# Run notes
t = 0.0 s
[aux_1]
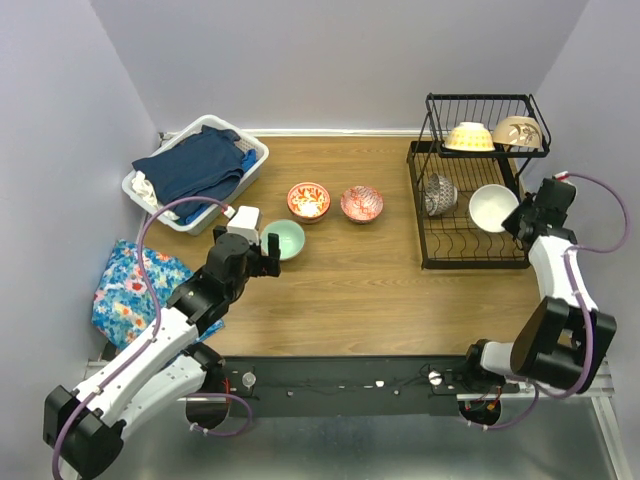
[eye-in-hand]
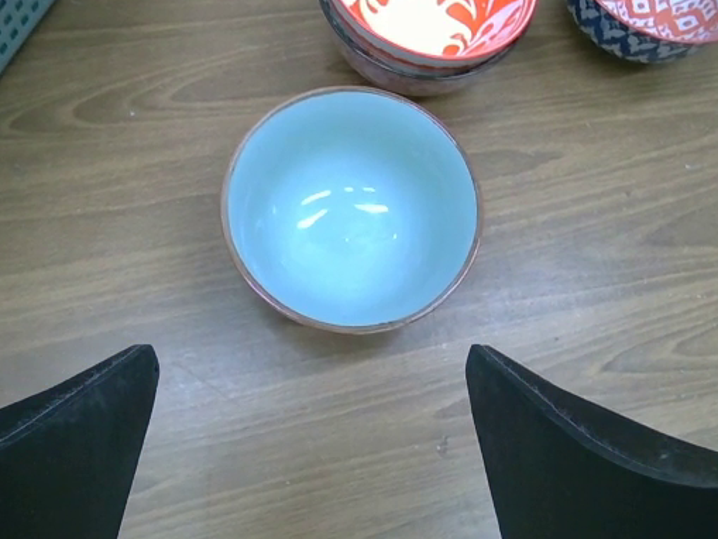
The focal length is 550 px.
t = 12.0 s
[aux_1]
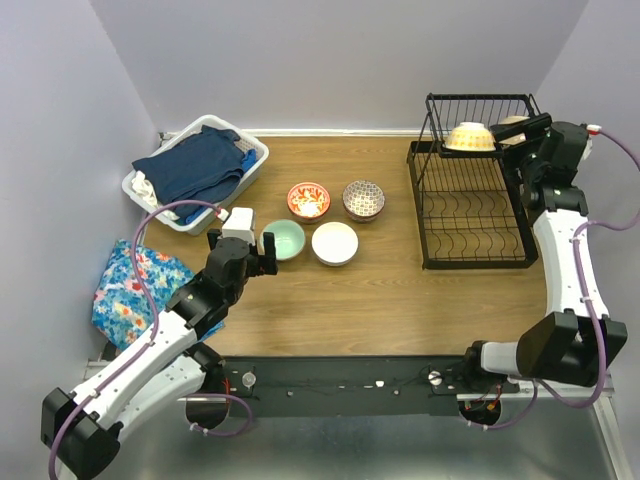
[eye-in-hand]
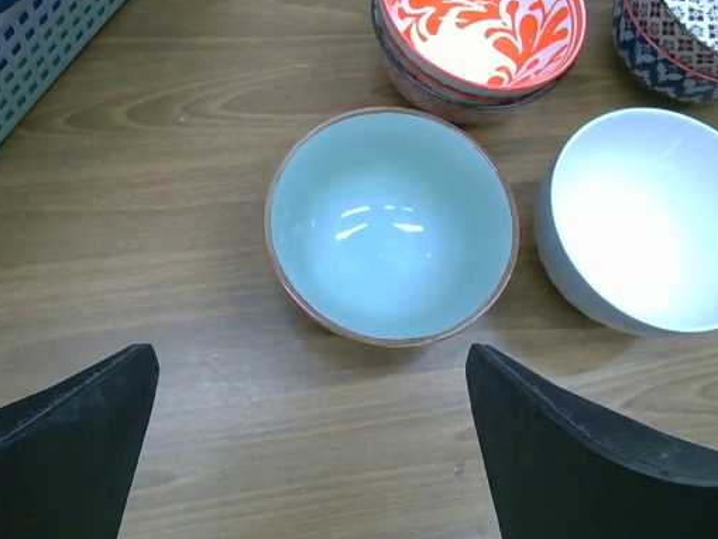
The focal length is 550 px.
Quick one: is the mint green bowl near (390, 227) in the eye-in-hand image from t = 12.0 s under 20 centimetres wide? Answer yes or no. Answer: yes
